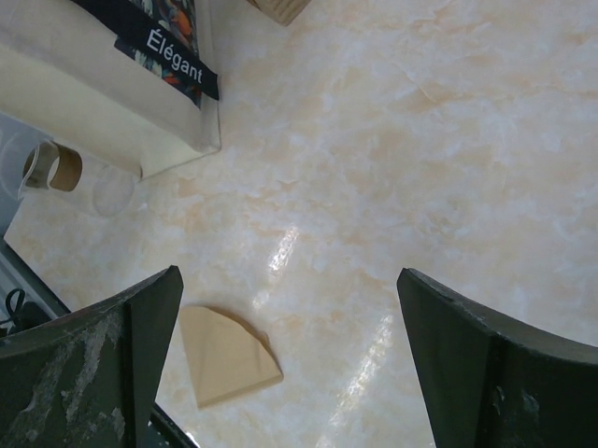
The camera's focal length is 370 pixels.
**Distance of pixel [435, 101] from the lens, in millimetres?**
It's roughly 373mm from the lens.

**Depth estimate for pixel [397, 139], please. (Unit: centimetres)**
Around 38.1cm.

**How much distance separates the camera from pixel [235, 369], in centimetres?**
Somewhere near 39.6cm.

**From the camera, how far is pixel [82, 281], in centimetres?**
Looks like 53.1cm.

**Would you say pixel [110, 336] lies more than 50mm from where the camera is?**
Yes

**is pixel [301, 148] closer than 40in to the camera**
Yes

